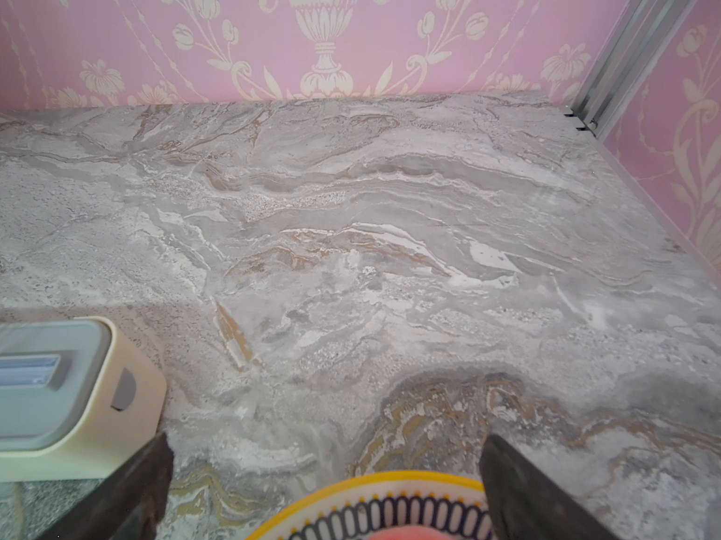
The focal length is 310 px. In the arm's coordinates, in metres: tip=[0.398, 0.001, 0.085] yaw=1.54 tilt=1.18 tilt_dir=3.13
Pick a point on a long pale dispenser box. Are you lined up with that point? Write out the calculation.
Long pale dispenser box: pixel (4, 401)
Spot straight below the gripper: (327, 480)
Error right in the image ≈ -0.123 m
Error up in the image ≈ 0.019 m
Image right, in the arm's axes = (cos(yaw), sin(yaw)) = (cos(1.54), sin(1.54)) = (0.031, 1.000)
Image up, in the arm's axes = (-sin(yaw), cos(yaw)) = (-1.000, 0.031)
Move = error right · image right + error up · image up = -0.123 · (0.031, 1.000) + 0.019 · (-1.000, 0.031) = (-0.023, -0.122) m
Target = tip + move = (0.398, 0.001) + (-0.023, -0.122) = (0.375, -0.121) m
Distance to move = √((-0.023)² + (-0.122)²) = 0.124 m
Lined up (within 0.02 m)? 0.124 ≥ 0.02, so no
